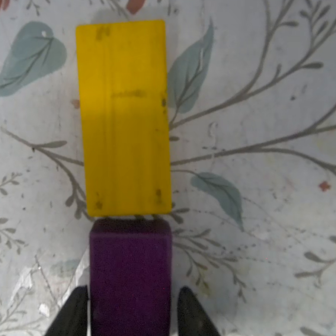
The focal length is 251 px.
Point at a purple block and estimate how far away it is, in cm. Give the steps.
Pixel: (130, 296)
Opposite edges: (89, 301), (171, 302)
Apparent size = sqrt((171 - 89)^2 + (302 - 301)^2) = 82 px
Actual size ≈ 2.9 cm
Depth = focal length * actual size / apparent size = 251 * 2.9 / 82 = 8.9 cm
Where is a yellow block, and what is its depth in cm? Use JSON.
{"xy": [125, 118], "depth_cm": 8.3}
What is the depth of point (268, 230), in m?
0.099
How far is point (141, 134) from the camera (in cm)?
8.3
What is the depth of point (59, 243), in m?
0.103
